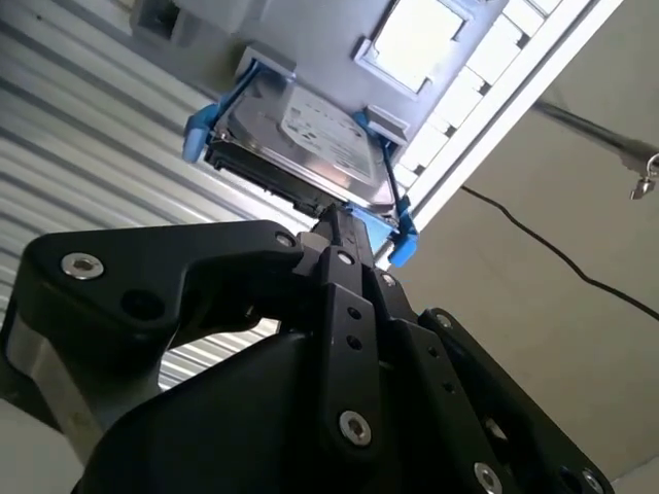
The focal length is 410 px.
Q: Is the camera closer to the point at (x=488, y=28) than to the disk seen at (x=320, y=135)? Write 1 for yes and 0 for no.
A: 0
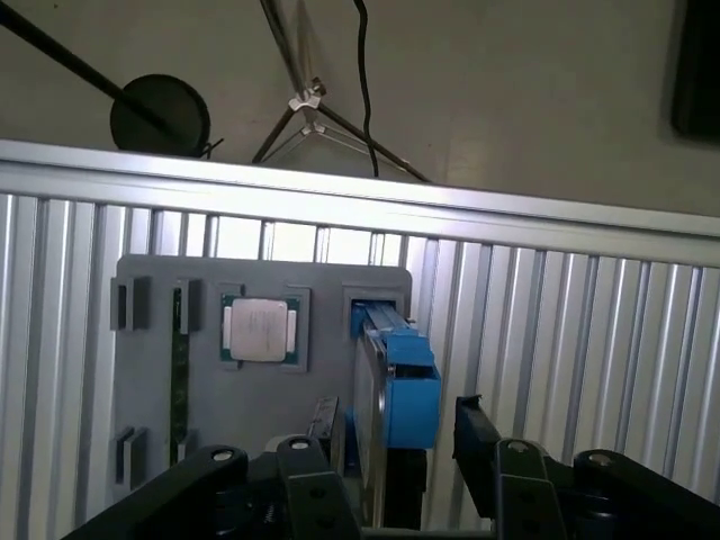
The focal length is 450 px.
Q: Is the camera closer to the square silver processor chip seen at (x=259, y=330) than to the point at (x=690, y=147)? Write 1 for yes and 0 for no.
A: 1
